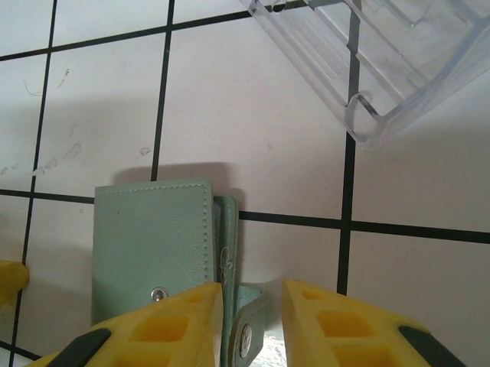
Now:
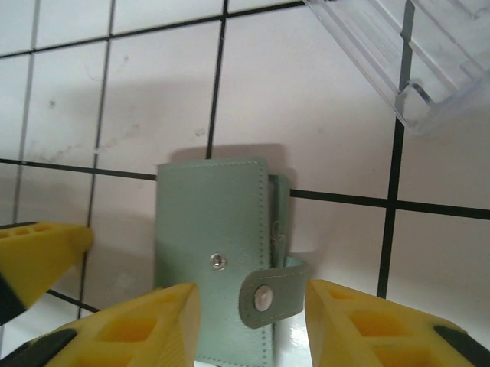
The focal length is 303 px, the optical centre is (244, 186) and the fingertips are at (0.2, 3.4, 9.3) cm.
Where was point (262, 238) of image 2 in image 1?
[206, 270]
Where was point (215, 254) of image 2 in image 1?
[156, 288]
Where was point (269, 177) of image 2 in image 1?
[215, 199]
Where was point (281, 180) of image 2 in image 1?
[229, 201]
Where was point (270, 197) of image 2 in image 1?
[216, 221]
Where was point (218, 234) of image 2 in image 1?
[159, 265]
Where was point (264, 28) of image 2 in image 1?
[210, 40]
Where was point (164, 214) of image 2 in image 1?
[102, 243]
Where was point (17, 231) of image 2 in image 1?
out of view
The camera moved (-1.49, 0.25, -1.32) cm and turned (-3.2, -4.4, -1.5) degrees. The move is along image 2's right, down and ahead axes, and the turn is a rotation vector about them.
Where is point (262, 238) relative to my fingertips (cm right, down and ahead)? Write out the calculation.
Match in image 1: (206, 270)
Lens distortion: small
With the camera's turn undone = (206, 270) rotated by (3.2, 4.4, 1.5) degrees = (228, 251)
Parallax in x = 228 - 262 = -34 px
Pixels from centre = 228 - 244 = -16 px
Depth = (focal length * move right - pixels from centre * move ahead) / parallax = (303 * (-1.49) - (-16) * (-1.32)) / (-34) = (-451.47 - 21.12) / (-34) = -472.59 / (-34) = 13.9 cm
Right of the camera = (x - centre x) * depth / focal length = (262 - 244) * 13.9 / 303 = 0.8 cm
Down from the camera = (y - centre y) * depth / focal length = (238 - 186) * 13.9 / 303 = 2.4 cm
From the fingertips = (right, down, depth) - fingertips = (0.8, 2.4, 13.9) - (0.2, 3.4, 9.3) = (0.6, -1.0, 4.6) cm
Would closing now pinch that exact spot? no
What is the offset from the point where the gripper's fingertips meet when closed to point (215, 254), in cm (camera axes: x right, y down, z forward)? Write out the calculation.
Match in image 1: (156, 288)
Lens distortion: small
With the camera's turn undone = (156, 288) rotated by (3.2, 4.4, 1.5) degrees = (180, 266)
Parallax in x = 180 - 215 = -35 px
Pixels from centre = 180 - 244 = -64 px
Depth = (focal length * move right - pixels from centre * move ahead) / parallax = (303 * (-1.49) - (-64) * (-1.32)) / (-35) = (-451.47 - 84.48) / (-35) = -535.95 / (-35) = 15.3 cm
Right of the camera = (x - centre x) * depth / focal length = (215 - 244) * 15.3 / 303 = -1.5 cm
Down from the camera = (y - centre y) * depth / focal length = (254 - 186) * 15.3 / 303 = 3.4 cm
From the fingertips = (right, down, depth) - fingertips = (-1.5, 3.4, 15.3) - (0.2, 3.4, 9.3) = (-1.7, 0.0, 6.0) cm
Would closing now pinch that exact spot? no
